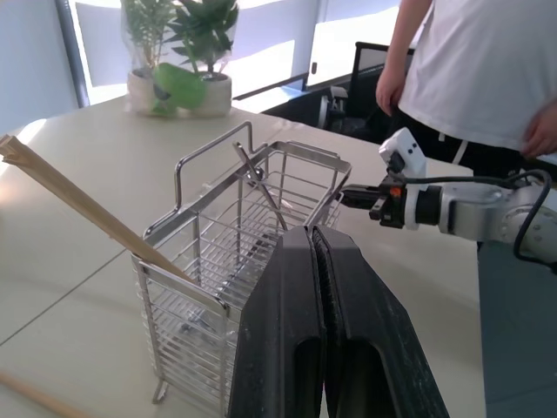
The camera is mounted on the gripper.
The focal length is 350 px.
The distance from the surface at (38, 300) to the surface at (373, 198) is 361 millimetres.
In the comparison between the surface at (273, 124) and the surface at (73, 55), the closer to the camera is the surface at (273, 124).
The z-distance from the camera to the surface at (361, 192) is 407 millimetres.
Relative to the camera, the surface at (210, 37) sits at a depth of 642 millimetres.
Along the camera's viewing axis, the surface at (38, 300) is 326 millimetres out.
Between the surface at (484, 219) and the surface at (373, 198), the one closer to the camera is the surface at (484, 219).
The straight-line distance between the surface at (73, 55) and the surface at (273, 124) is 576 millimetres.
